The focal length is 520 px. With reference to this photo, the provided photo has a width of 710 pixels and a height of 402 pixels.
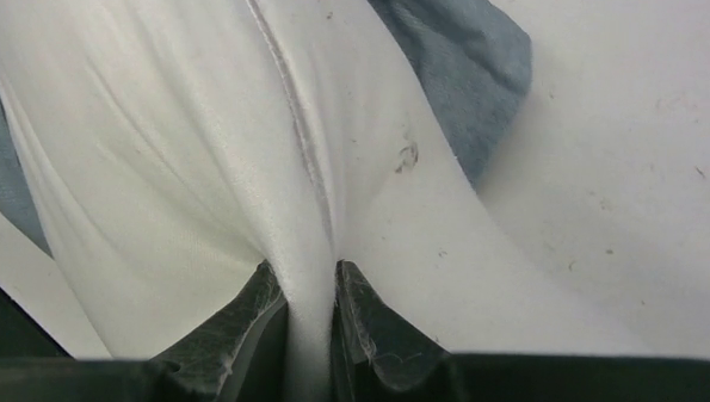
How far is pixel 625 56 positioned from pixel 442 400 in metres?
0.46

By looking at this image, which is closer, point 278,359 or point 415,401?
point 415,401

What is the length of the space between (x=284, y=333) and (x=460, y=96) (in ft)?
1.08

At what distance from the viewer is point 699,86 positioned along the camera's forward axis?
41.1 centimetres

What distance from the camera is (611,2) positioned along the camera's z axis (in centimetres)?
43.4

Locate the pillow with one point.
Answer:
(213, 133)

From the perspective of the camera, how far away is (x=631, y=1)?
0.43 meters

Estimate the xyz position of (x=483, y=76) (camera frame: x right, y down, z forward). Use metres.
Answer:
(0.098, -0.095, 0.407)

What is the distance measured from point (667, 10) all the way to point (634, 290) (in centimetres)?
22.2

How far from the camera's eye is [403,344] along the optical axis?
0.09m

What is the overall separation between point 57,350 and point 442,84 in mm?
407

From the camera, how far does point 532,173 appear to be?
1.372ft

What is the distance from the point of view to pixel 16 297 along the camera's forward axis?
47.6cm

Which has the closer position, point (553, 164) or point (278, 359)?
point (278, 359)

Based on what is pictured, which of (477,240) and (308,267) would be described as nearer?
(308,267)

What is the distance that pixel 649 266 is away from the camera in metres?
0.39

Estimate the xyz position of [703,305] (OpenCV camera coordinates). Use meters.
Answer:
(0.246, 0.074, 0.384)

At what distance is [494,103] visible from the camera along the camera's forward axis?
407mm
